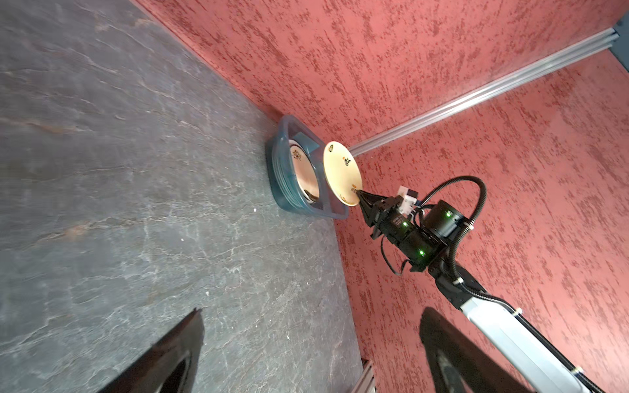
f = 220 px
In three-dimensional space, how far apart are the spot at pixel column 499, row 233 and the spot at pixel column 541, row 328? [centimetres] Write numbers in words. Answer: Twenty-five centimetres.
How far does the spot at pixel column 541, row 328 lie from the point of view of this shot? [centimetres] Write numbers in words. Answer: Sixty centimetres.
How far is the spot at pixel column 499, row 233 from me, looking through this camera? [centimetres] Write numbers in words. Answer: Sixty-eight centimetres.
Could you tell me how far apart the spot at pixel column 167, row 305 and the spot at pixel column 227, row 156 really are? [centimetres] Write numbers in words. Answer: Twenty-six centimetres.
